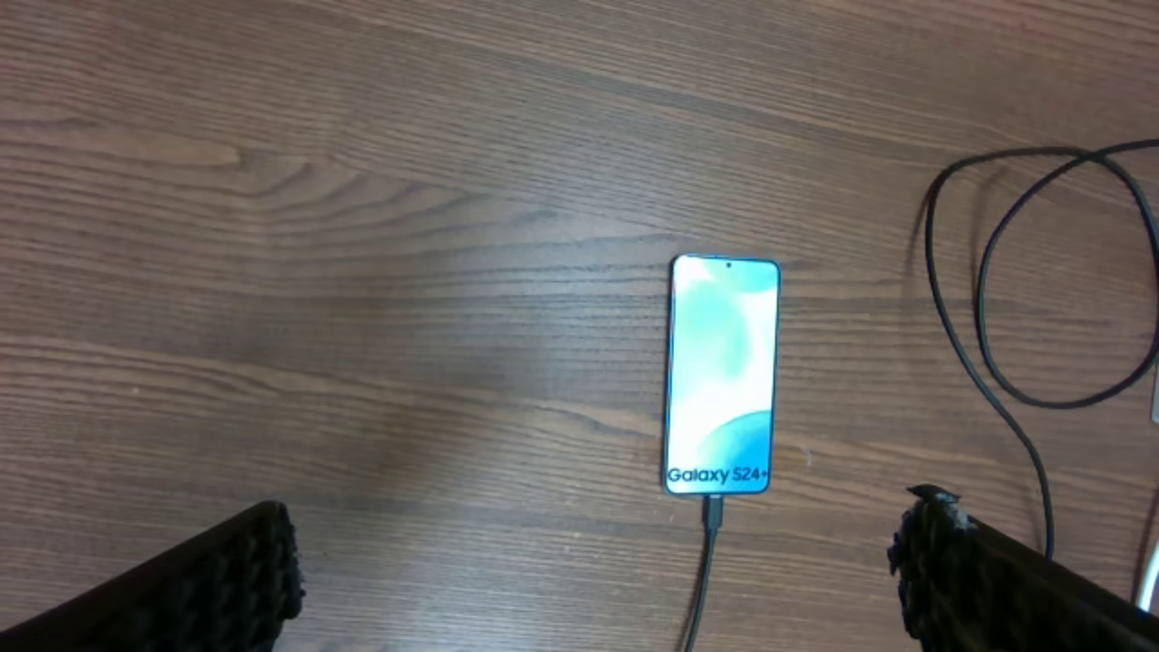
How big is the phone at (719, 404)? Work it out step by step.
True size ≈ 15.5 cm
Endpoints: (716, 493), (726, 258)
Size in pixels = sqrt((726 - 716)^2 + (493 - 258)^2) = 235 px
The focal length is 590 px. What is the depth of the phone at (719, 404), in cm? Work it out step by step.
Distance = focal length * true size / size in pixels = 590 * 15.5 / 235 = 38.9 cm
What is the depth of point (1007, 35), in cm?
43.2
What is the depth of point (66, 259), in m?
0.321
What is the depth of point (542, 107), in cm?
36.8
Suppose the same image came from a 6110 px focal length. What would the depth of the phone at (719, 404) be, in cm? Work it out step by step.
Distance = focal length * true size / size in pixels = 6110 * 15.5 / 235 = 403.0 cm
